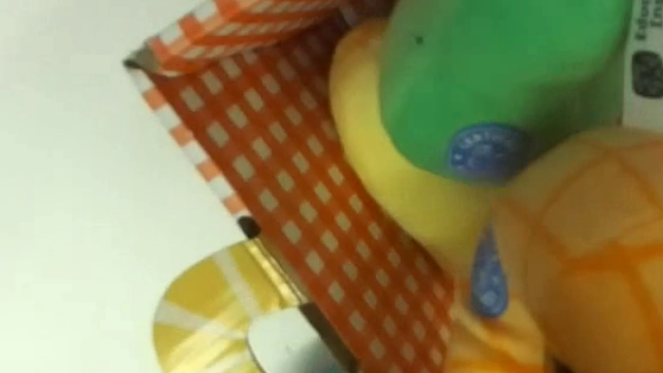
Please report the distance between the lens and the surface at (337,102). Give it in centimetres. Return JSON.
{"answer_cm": 24.5}

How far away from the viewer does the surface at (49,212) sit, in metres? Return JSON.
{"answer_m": 0.364}

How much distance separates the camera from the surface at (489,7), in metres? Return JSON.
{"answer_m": 0.185}

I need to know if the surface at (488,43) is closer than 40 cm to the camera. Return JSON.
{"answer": true}

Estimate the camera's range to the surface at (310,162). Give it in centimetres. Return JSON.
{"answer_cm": 25.5}

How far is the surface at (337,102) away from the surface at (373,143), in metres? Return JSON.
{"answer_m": 0.016}

